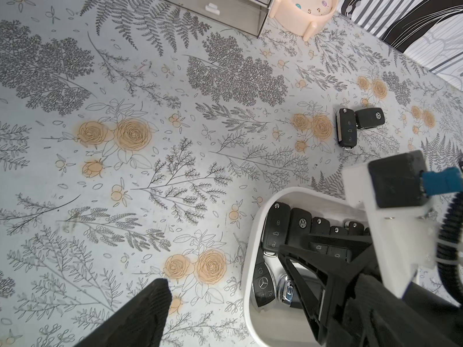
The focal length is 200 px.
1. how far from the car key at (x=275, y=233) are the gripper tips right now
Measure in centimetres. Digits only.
16.9
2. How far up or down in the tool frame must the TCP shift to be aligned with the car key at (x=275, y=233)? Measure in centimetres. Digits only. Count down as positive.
9.6
